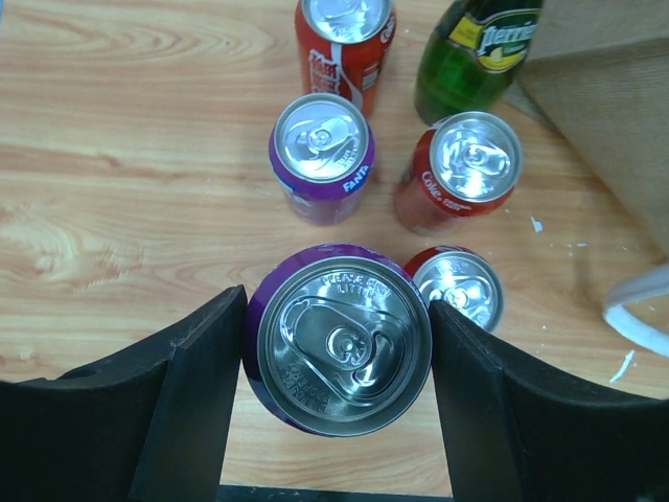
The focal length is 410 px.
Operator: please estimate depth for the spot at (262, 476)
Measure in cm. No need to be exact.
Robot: 32 cm
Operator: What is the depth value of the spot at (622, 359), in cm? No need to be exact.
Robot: 34 cm
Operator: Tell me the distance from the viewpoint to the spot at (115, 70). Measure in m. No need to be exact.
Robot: 0.35 m
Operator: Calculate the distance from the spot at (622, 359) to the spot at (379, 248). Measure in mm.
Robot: 223 mm
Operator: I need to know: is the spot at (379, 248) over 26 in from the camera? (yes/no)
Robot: no
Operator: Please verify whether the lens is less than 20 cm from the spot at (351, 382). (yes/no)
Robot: yes
